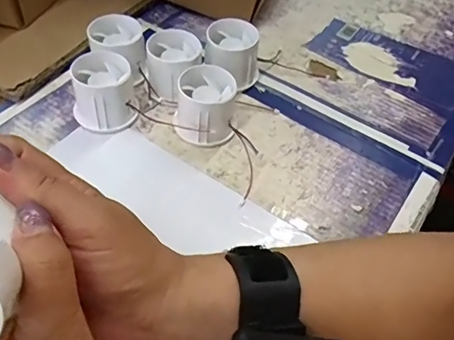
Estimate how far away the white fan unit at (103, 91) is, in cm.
41.1
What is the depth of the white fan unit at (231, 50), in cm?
45.4
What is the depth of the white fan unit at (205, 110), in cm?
41.0
